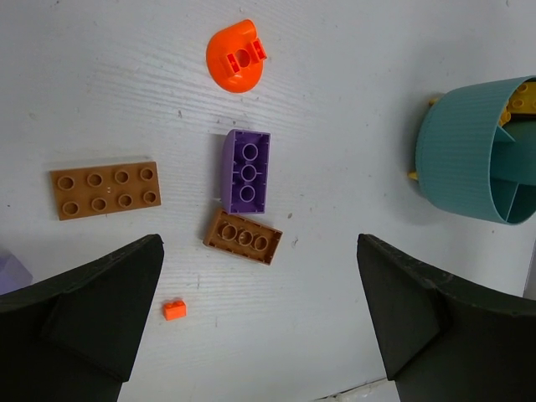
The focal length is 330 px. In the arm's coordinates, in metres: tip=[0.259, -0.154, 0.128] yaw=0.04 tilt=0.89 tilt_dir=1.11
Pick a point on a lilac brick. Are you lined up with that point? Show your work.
Lilac brick: at (9, 271)
Where the gripper would land if it went straight down: (183, 208)
Gap right in the picture ~ -0.106 m
Gap up in the picture ~ -0.024 m
Picture right, in the arm's axes = (cos(yaw), sin(yaw)) = (cos(0.04), sin(0.04)) = (0.999, 0.040)
Picture up, in the arm's axes = (-sin(yaw), cos(yaw)) = (-0.040, 0.999)
Move = gap right * picture right + gap up * picture up = -0.106 * (0.999, 0.040) + (-0.024) * (-0.040, 0.999) = (-0.105, -0.028) m
New position = tip + move = (0.259, -0.154) + (-0.105, -0.028) = (0.154, -0.182) m
Distance to move = sqrt((-0.105)**2 + (-0.028)**2) = 0.109 m
Lined up (within 0.02 m)? 0.109 >= 0.02, so no
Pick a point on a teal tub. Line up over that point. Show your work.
Teal tub: at (469, 151)
Where the gripper would land if it went straight down: (183, 208)
Gap right in the picture ~ 0.248 m
Gap up in the picture ~ 0.044 m
Picture right, in the arm's axes = (cos(yaw), sin(yaw)) = (cos(0.04), sin(0.04)) = (0.999, 0.040)
Picture up, in the arm's axes = (-sin(yaw), cos(yaw)) = (-0.040, 0.999)
Move = gap right * picture right + gap up * picture up = 0.248 * (0.999, 0.040) + 0.044 * (-0.040, 0.999) = (0.246, 0.054) m
New position = tip + move = (0.259, -0.154) + (0.246, 0.054) = (0.505, -0.100) m
Distance to move = sqrt(0.246**2 + 0.054**2) = 0.252 m
Lined up already (within 0.02 m)? 0.252 >= 0.02, so no
